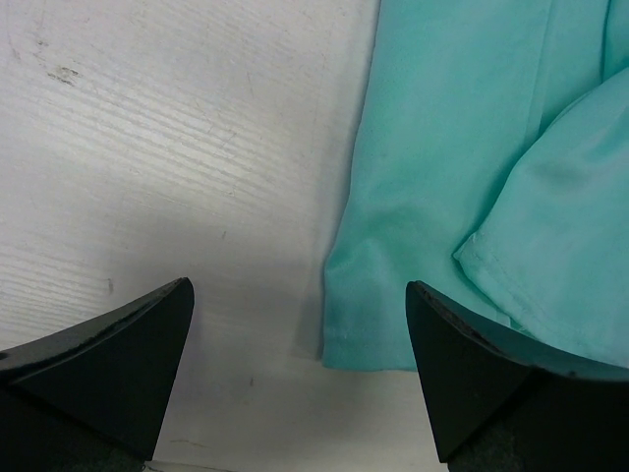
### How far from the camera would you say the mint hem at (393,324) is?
around 185 millimeters

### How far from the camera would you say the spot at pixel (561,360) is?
around 72 millimeters

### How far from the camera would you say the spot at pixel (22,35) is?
around 136 millimeters

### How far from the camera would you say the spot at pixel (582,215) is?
around 223 millimeters

